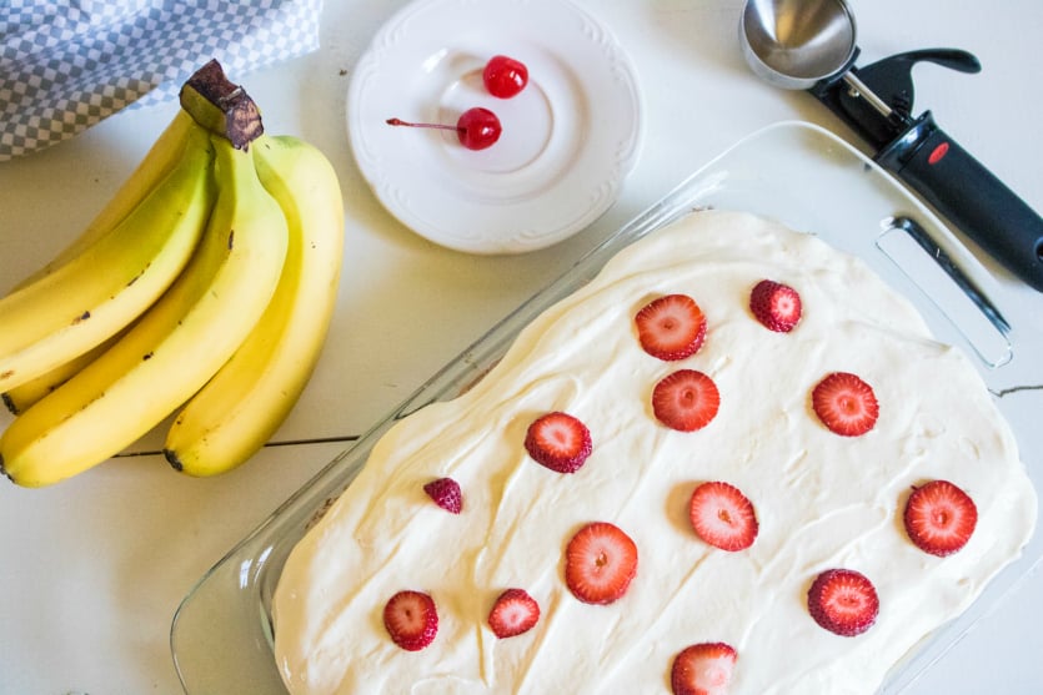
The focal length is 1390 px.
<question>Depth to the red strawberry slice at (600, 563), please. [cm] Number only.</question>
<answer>62.6</answer>
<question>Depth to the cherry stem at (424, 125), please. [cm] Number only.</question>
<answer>72.7</answer>
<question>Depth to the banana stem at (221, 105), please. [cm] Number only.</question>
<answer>60.5</answer>
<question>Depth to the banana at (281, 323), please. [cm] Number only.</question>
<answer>67.2</answer>
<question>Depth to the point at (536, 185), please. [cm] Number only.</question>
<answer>73.8</answer>
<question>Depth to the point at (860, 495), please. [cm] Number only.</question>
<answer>64.5</answer>
